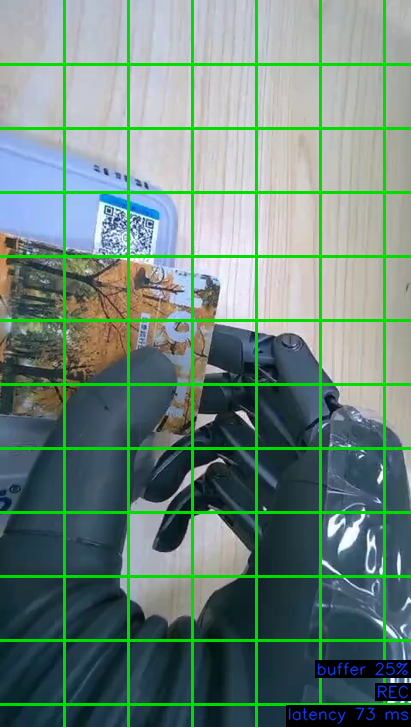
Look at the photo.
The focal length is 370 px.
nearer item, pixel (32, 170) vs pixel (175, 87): pixel (32, 170)
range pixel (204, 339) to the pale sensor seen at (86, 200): 62 mm
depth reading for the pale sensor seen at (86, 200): 125 mm
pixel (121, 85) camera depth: 150 mm
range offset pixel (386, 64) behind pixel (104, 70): 102 mm
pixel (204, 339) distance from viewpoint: 132 mm
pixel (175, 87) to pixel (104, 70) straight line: 33 mm
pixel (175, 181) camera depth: 166 mm
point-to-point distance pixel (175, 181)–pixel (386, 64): 198 mm
